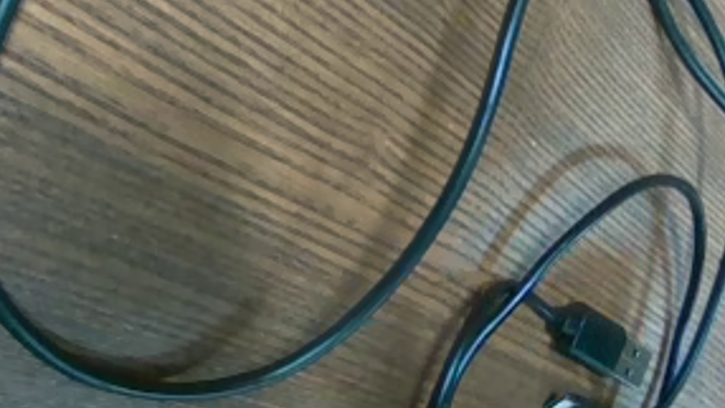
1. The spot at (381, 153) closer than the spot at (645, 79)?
yes
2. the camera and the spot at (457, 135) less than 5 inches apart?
no
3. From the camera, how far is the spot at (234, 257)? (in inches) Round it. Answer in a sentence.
The spot at (234, 257) lies at roughly 6 inches from the camera.
